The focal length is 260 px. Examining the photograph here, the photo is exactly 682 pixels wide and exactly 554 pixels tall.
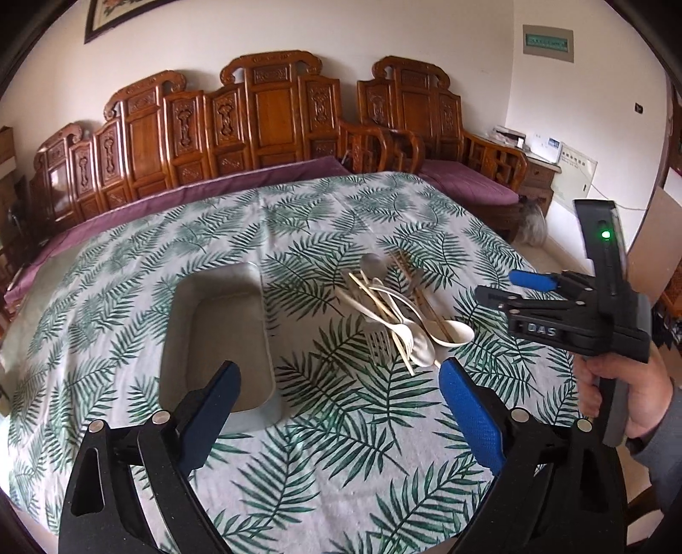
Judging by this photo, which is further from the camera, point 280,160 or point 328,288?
point 280,160

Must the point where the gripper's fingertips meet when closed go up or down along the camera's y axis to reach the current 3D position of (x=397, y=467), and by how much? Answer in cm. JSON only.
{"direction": "down", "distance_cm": 13.3}

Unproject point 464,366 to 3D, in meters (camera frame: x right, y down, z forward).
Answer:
(0.151, 0.093, 0.286)

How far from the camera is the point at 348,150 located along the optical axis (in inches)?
45.25

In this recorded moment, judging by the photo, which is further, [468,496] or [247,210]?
[247,210]

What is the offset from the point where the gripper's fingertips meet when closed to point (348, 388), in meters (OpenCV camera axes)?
(0.008, 0.071, 0.139)

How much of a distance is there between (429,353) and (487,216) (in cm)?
103.2

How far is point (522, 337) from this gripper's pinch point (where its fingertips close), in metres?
0.133

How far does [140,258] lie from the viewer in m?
0.440

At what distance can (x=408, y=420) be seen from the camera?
241 millimetres

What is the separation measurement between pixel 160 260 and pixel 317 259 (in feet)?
1.069

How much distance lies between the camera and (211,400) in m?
0.085

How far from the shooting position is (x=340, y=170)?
3.611 feet

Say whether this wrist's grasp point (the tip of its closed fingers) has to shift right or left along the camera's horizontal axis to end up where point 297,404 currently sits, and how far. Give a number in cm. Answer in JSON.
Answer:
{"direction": "left", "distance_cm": 4.5}

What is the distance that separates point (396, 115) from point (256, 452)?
61.96 inches

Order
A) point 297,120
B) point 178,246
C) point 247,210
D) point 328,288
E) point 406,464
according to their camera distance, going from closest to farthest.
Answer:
point 406,464
point 328,288
point 178,246
point 247,210
point 297,120

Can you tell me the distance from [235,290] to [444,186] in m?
0.936

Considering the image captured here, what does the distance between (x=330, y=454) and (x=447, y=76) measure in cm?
185.8

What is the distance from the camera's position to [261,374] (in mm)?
278

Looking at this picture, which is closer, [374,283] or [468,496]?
[468,496]

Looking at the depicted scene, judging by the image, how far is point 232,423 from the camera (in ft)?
0.663

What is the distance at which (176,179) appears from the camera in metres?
1.073

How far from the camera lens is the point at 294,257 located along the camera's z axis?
0.437 m

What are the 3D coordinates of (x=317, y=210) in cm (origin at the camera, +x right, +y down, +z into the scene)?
(-5.1, -17.8, 56.7)

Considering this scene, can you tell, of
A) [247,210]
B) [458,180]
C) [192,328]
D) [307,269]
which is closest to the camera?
[192,328]

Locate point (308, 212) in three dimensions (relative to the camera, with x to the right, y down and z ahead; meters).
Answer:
(-0.070, -0.171, 0.559)

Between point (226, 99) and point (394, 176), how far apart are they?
97.1 centimetres
